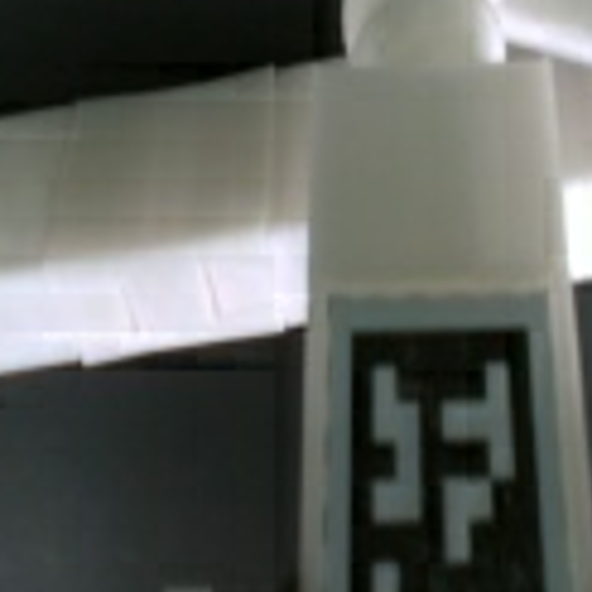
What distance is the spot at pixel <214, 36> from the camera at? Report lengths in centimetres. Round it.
19

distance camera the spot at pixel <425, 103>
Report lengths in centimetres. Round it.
8

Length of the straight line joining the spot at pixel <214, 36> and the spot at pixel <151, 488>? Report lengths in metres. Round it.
0.12

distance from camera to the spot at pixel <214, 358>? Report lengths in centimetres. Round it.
24

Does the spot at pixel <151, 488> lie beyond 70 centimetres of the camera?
no

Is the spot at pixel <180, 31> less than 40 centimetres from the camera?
yes

